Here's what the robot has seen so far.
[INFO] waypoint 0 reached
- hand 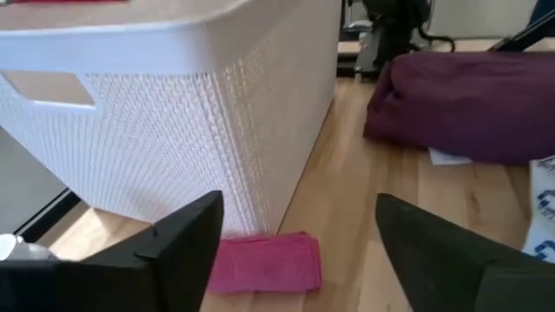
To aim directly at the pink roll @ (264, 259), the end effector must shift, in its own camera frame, down.
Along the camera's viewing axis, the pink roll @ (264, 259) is 237 millimeters out.
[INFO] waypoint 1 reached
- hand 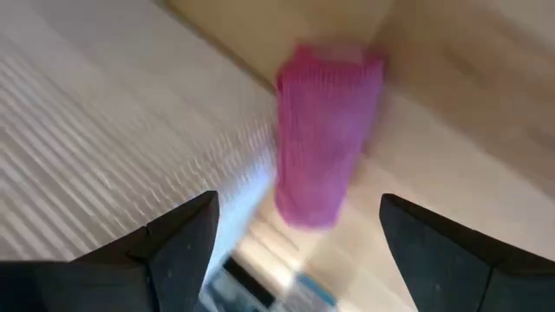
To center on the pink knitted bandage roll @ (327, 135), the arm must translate right.
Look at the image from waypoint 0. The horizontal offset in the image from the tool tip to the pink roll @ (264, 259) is 24 millimeters left.
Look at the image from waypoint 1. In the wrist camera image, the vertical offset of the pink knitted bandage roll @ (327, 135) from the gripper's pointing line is 20 millimeters up.
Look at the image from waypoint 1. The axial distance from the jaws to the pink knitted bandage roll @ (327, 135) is 34 millimeters.
